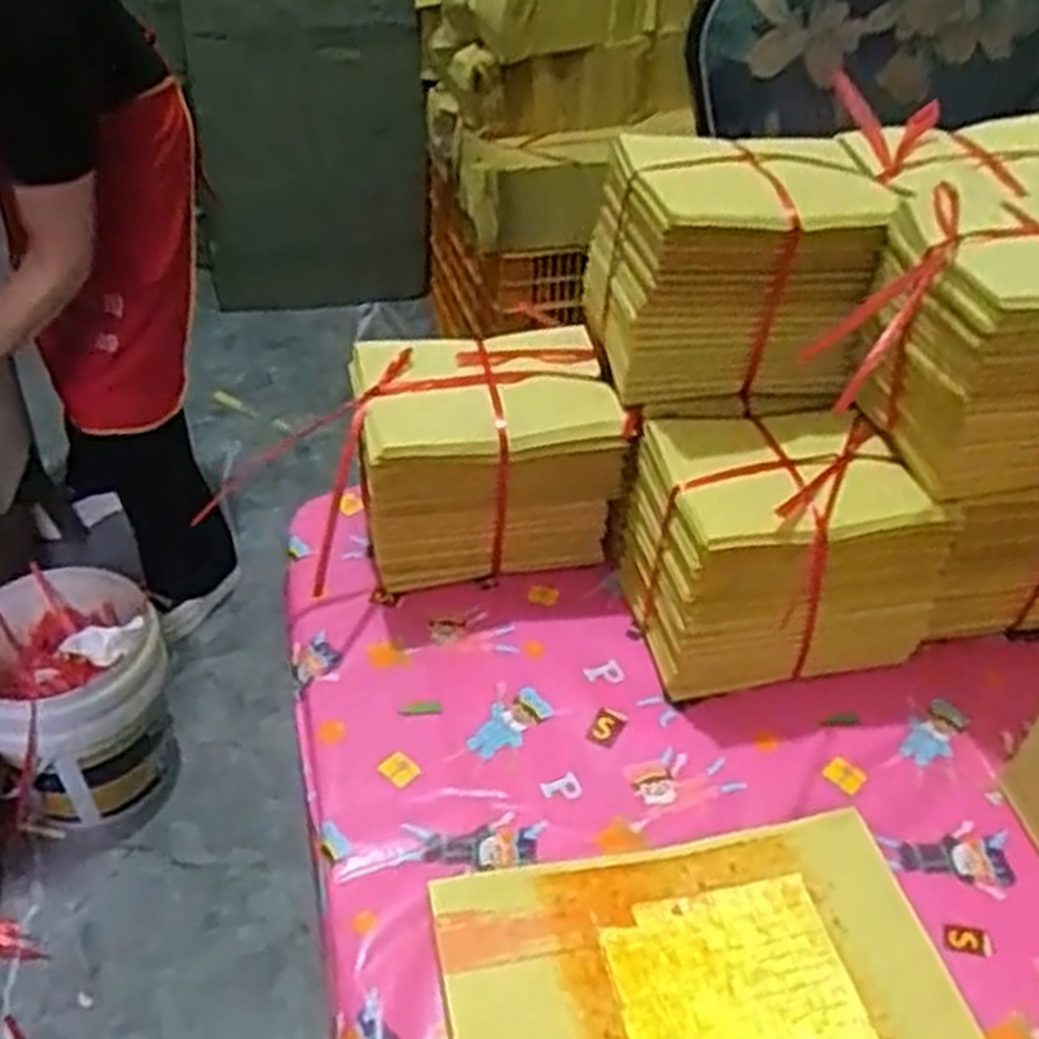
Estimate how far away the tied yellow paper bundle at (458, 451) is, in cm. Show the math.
Endpoints: (358, 449), (628, 447)
Real span ≈ 18.6 cm
Apparent span = √((628 − 358)² + (449 − 447)²) = 270 px
Focal length ≈ 1040 px
Depth = focal length × real span ÷ apparent span = 1040 × 18.6 ÷ 270 = 71.6 cm
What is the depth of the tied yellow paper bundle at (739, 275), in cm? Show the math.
Endpoints: (584, 271), (876, 269)
Real span ≈ 19.0 cm
Apparent span = √((876 − 584)² + (271 − 269)²) = 292 px
Depth = focal length × real span ÷ apparent span = 1040 × 19.0 ÷ 292 = 67.7 cm
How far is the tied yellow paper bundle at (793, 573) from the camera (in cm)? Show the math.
Endpoints: (618, 547), (950, 547)
Real span ≈ 21.3 cm
Apparent span = 950 − 618 = 332 px
Depth = focal length × real span ÷ apparent span = 1040 × 21.3 ÷ 332 = 66.7 cm
